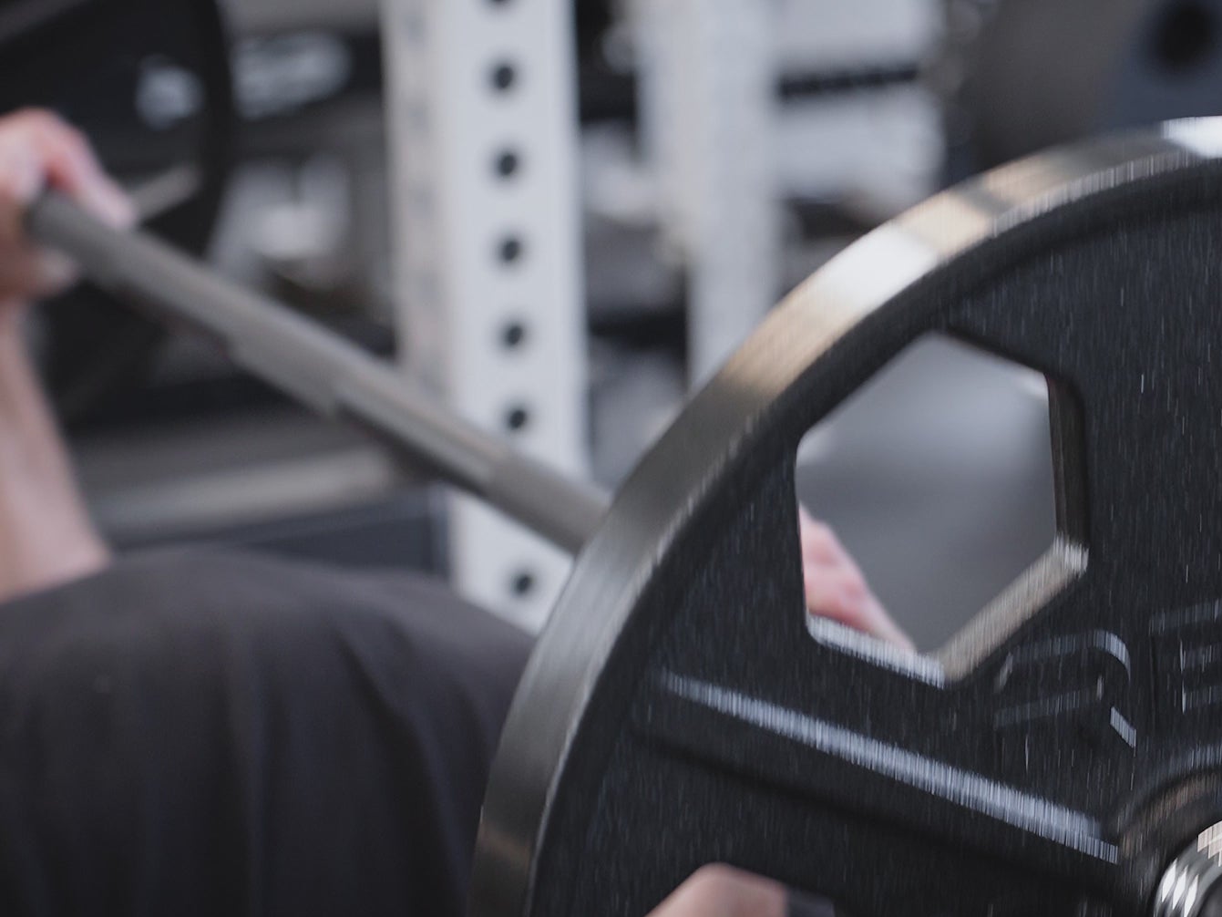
est. distance the knurled barbell shaft located at column 319, row 372 to pixel column 341, row 611: 0.19 m
closer: pixel column 943, row 546 or pixel column 1172, row 829: pixel column 1172, row 829
measured depth of the knurled barbell shaft located at column 319, row 372: 2.26 m
pixel column 341, row 611 depth (from camera): 2.32 m
pixel column 858, row 432 z distance from camera: 2.41 m
